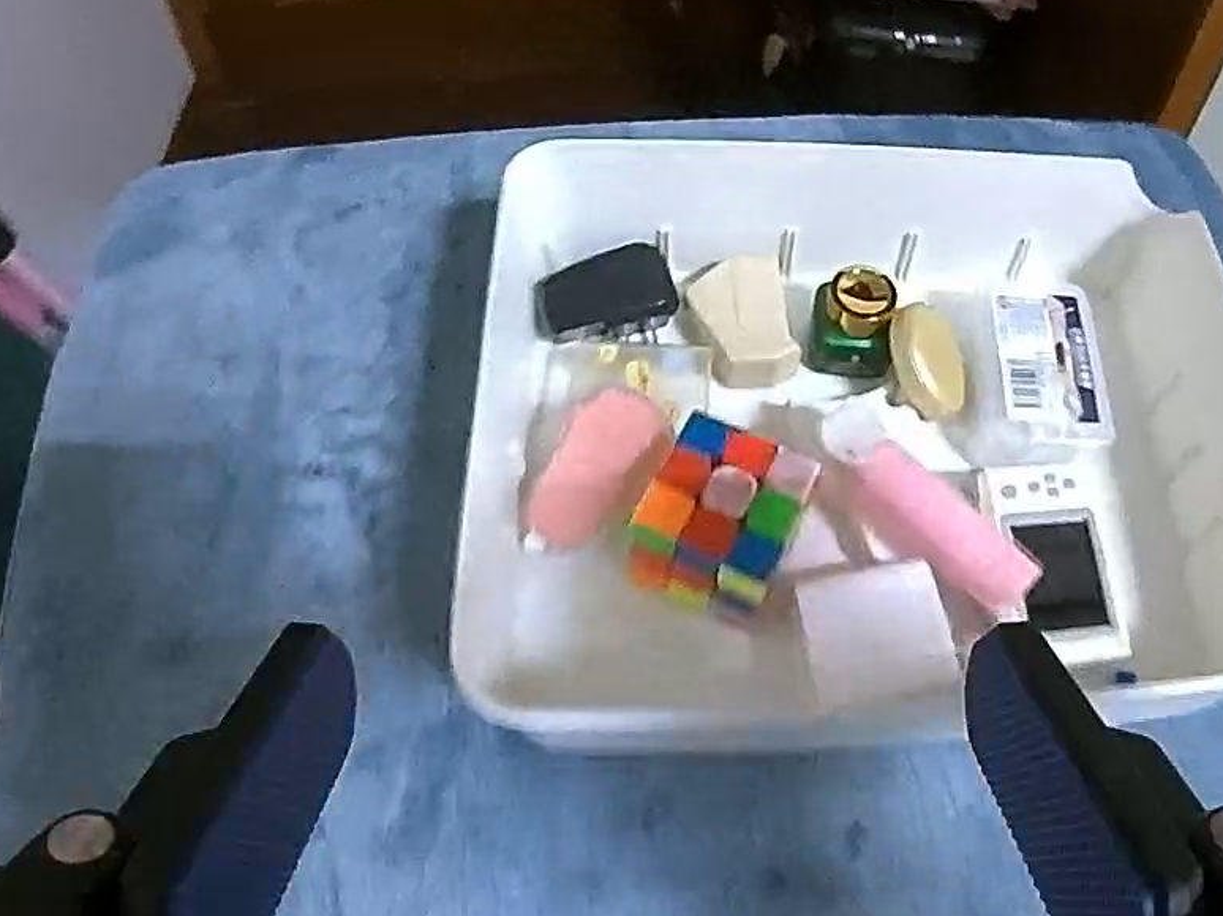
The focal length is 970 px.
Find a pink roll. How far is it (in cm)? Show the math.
Location: (587, 465)
Edges: (537, 542), (640, 393)
Size in pixels = √((640 − 537)² + (542 − 393)²) = 181 px
Real size ≈ 7.1 cm
Depth = focal length × real size ÷ size in pixels = 970 × 7.1 ÷ 181 = 38.0 cm
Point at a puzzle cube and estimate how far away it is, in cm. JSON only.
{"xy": [719, 515], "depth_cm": 33.7}
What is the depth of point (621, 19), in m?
1.41
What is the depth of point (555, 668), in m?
0.36
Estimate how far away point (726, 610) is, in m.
0.36
